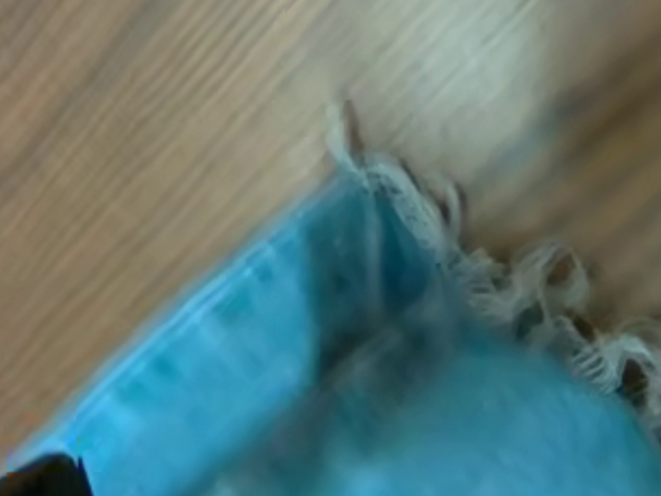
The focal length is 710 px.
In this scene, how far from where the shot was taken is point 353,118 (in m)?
0.162

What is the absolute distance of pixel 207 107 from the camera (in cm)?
17.3

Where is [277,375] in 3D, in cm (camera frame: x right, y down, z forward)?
(-1.3, 3.2, 18.4)

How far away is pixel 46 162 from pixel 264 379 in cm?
8.0

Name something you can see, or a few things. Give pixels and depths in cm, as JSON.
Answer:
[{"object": "frayed hem", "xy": [566, 325], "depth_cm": 15.8}]

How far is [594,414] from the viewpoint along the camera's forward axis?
6.25 inches

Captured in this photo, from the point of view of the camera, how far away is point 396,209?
6.45 inches

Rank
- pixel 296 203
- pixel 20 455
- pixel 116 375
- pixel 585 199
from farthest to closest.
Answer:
1. pixel 20 455
2. pixel 116 375
3. pixel 296 203
4. pixel 585 199

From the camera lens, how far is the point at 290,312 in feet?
0.585

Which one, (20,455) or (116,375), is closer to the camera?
(116,375)

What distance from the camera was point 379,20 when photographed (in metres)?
0.155

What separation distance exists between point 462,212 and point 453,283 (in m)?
0.017

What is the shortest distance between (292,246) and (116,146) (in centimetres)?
5.2

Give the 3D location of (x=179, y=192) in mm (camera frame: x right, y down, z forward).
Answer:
(-37, -14, 182)

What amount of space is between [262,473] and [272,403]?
21 millimetres

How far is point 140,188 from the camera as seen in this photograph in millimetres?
185

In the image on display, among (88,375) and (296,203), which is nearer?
(296,203)

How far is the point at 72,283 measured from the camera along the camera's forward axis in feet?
0.653
